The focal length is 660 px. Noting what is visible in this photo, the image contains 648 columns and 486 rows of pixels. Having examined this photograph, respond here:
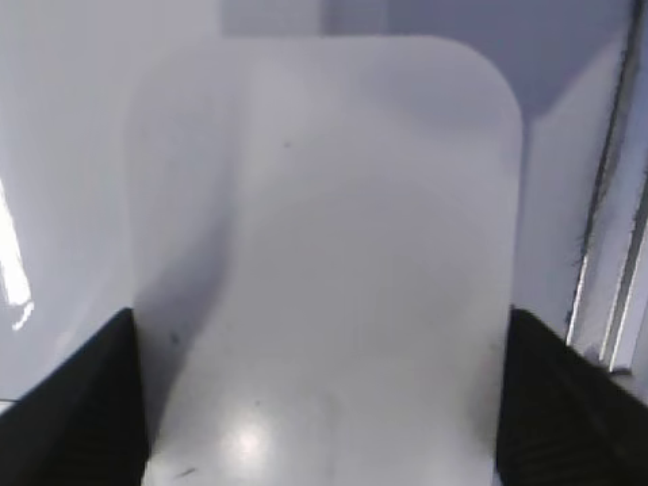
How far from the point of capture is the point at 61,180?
180mm

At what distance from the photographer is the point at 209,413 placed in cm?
11.2

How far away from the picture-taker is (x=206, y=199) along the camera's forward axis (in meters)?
0.100

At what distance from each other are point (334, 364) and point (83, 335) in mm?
125

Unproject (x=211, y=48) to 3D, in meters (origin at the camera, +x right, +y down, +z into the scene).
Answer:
(-0.016, -0.028, 0.094)

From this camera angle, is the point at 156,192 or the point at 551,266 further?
the point at 551,266

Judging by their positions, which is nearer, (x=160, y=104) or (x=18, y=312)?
(x=160, y=104)

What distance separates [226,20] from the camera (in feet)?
0.506

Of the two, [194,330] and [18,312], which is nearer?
[194,330]

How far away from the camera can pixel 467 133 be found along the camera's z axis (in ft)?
0.318

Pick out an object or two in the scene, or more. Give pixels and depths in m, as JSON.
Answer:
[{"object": "blackboard", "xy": [54, 85], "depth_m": 0.166}, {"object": "eraser", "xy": [326, 289], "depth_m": 0.104}]

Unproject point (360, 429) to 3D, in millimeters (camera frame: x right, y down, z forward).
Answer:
(6, 31, 112)

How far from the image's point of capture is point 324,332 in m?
0.106

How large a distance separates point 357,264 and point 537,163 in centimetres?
8.3

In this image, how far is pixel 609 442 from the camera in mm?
77

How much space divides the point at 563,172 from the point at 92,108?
120 millimetres

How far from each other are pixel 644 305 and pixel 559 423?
0.110 m

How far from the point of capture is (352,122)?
0.096m
